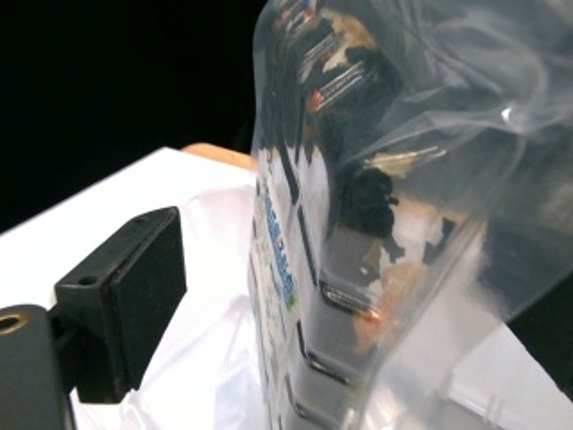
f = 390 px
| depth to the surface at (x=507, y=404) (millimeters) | 199 |
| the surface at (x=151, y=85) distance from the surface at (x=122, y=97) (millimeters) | 97 |
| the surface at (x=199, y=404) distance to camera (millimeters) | 233 |
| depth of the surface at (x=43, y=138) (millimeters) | 978 |
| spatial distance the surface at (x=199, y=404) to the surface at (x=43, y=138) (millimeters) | 976 |
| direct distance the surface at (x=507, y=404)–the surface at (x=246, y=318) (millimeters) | 167 |
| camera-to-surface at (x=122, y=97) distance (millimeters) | 1099 |
